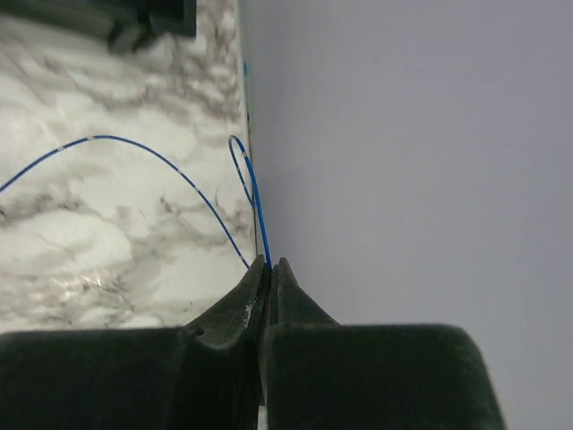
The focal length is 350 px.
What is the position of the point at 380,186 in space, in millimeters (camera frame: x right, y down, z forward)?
(73, -25, 282)

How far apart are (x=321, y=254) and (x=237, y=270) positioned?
92mm

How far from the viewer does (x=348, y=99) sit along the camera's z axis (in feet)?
0.958

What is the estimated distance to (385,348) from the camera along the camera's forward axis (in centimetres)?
3.2

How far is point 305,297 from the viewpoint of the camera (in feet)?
0.311

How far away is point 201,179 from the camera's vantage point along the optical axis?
334 mm

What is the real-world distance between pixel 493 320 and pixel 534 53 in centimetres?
16.3

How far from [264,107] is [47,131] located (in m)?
0.198

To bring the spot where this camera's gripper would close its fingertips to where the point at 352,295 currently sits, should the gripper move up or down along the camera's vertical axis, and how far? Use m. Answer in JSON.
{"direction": "down", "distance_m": 0.051}

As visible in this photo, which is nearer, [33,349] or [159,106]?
[33,349]

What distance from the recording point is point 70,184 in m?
0.266

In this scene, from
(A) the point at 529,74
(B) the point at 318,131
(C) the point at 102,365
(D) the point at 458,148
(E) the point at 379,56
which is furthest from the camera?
(B) the point at 318,131

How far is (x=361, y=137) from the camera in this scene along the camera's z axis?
0.946ft

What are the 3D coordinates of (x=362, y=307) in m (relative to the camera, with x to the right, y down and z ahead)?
(0.065, 0.081, 0.315)

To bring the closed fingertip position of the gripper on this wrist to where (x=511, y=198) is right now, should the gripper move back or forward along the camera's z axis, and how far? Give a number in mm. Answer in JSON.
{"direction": "forward", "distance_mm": 62}

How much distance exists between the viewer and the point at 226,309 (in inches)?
3.44

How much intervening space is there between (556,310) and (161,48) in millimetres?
345

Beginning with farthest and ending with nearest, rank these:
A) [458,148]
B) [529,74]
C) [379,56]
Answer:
1. [379,56]
2. [458,148]
3. [529,74]

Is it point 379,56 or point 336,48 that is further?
point 336,48

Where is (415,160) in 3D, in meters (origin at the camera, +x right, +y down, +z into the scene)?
(0.092, -0.041, 0.255)

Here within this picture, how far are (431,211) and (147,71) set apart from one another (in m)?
0.255

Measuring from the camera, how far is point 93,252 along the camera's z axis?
28.1cm

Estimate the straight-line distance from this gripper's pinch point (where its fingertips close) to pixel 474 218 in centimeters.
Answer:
15.2

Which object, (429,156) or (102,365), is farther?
(429,156)

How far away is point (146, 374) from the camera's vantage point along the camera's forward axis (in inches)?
1.19

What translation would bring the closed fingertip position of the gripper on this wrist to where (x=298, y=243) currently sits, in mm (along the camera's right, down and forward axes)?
(15, 7, 214)

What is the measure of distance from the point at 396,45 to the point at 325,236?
0.170 metres
